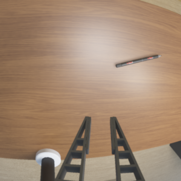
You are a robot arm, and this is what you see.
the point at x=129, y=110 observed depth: 0.435 m
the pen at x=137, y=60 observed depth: 0.361 m
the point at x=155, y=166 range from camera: 1.950 m
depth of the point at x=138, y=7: 0.309 m
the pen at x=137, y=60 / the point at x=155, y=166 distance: 2.282 m
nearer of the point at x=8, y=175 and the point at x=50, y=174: The point at x=50, y=174
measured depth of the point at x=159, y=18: 0.329 m
